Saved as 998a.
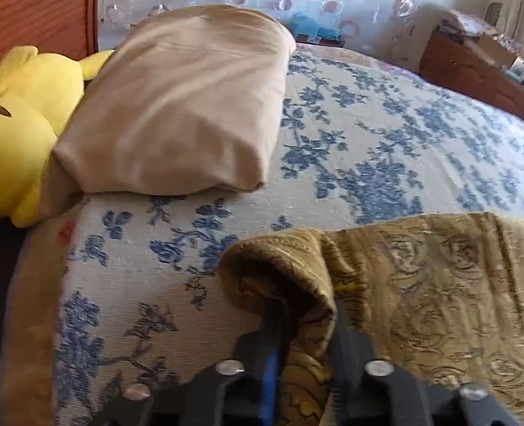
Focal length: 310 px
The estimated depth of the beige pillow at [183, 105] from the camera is 16.3 cm.
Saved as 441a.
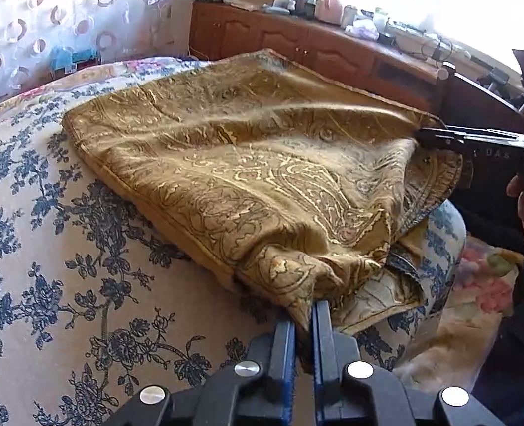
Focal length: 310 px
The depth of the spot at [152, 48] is 170.3 cm.
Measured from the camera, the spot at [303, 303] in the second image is 10.7 cm away.
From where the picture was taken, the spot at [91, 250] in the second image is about 16.7 cm away.
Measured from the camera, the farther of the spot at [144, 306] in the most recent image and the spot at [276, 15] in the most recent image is the spot at [276, 15] in the most recent image.
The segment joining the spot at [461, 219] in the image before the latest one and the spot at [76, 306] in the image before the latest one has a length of 20.2 cm.
